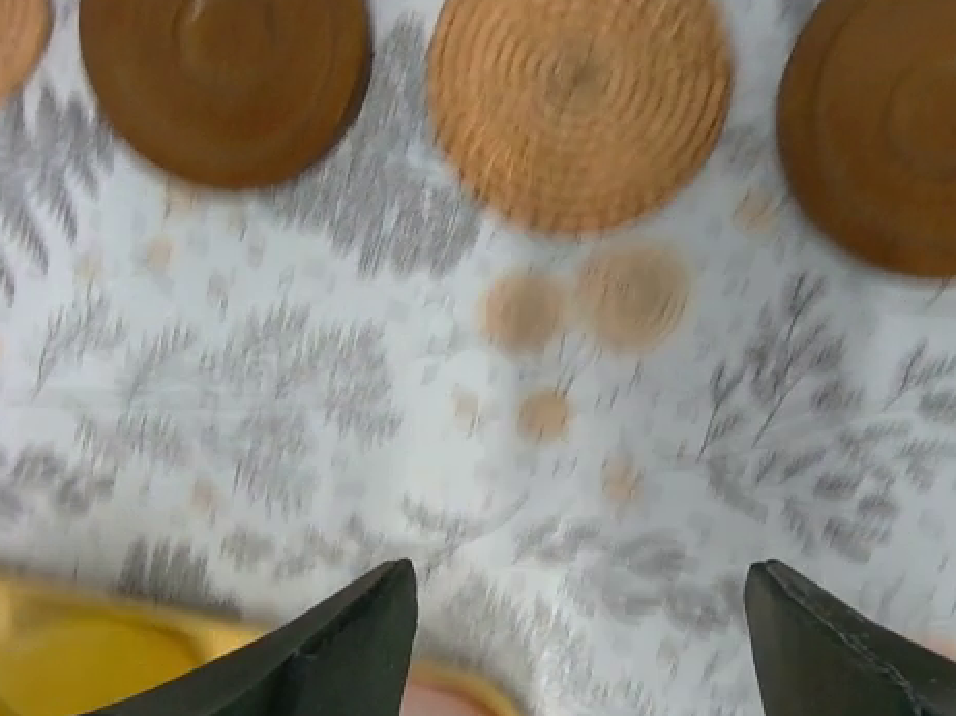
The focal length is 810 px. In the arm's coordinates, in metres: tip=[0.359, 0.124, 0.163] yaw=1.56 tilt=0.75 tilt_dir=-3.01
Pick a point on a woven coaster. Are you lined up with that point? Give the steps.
Woven coaster: pixel (580, 81)
Where the gripper would land, going straight down: (641, 470)
Error right in the picture ≈ -0.021 m
Error up in the picture ≈ 0.137 m
Picture right, in the arm's axes = (cos(yaw), sin(yaw)) = (cos(1.56), sin(1.56)) = (0.011, 1.000)
Picture up, in the arm's axes = (-sin(yaw), cos(yaw)) = (-1.000, 0.011)
Move = error right · picture right + error up · picture up = -0.021 · (0.011, 1.000) + 0.137 · (-1.000, 0.011) = (-0.137, -0.019) m
New position = tip + move = (0.359, 0.124) + (-0.137, -0.019) = (0.222, 0.105) m
Distance to move = √((-0.137)² + (-0.019)²) = 0.138 m
Lined up (within 0.02 m)? 0.138 ≥ 0.02, so no
